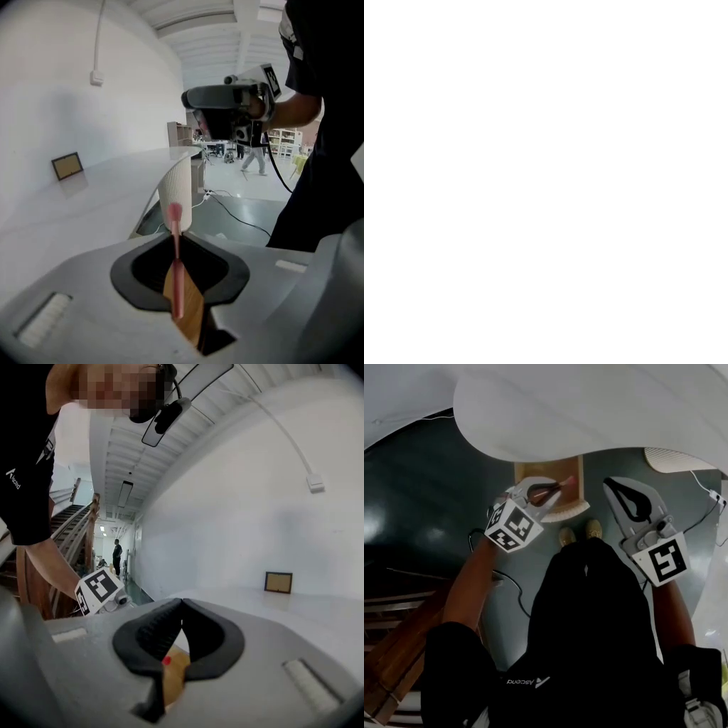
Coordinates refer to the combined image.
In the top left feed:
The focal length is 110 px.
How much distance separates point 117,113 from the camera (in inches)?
26.64

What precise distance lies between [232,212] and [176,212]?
120.0 cm

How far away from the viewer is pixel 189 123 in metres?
6.396

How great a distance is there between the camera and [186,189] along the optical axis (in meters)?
0.828

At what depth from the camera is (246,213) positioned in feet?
3.592

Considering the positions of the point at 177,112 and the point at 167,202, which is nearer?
the point at 167,202

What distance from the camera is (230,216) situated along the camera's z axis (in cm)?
109.1

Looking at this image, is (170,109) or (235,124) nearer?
(235,124)

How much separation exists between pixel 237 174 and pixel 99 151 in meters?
3.109

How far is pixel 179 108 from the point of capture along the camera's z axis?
177.0 centimetres

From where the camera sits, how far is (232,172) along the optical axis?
3.010m

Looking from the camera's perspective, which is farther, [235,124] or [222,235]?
[222,235]

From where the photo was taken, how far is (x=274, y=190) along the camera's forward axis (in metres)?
2.029

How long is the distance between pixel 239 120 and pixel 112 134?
841 millimetres

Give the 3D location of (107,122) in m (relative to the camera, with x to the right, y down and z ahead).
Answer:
(-0.535, -0.434, 0.615)

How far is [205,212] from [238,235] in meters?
0.435

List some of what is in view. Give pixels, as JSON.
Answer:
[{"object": "slim pink makeup stick", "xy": [177, 267]}]

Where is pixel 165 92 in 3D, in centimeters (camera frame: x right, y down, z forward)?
(-22.9, -130.6, 127.7)
